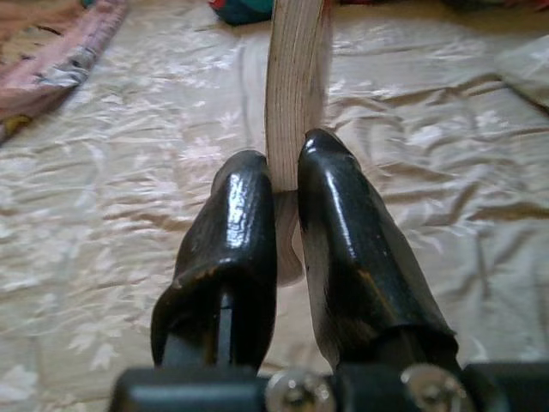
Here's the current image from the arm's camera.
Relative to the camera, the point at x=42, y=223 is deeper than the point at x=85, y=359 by 14.8 centimeters.
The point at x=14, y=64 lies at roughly 88.8 centimeters from the camera.
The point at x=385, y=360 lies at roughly 7.1 centimeters from the camera.
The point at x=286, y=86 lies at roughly 7.7 centimeters from the camera.
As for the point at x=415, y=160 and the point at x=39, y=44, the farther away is the point at x=39, y=44.
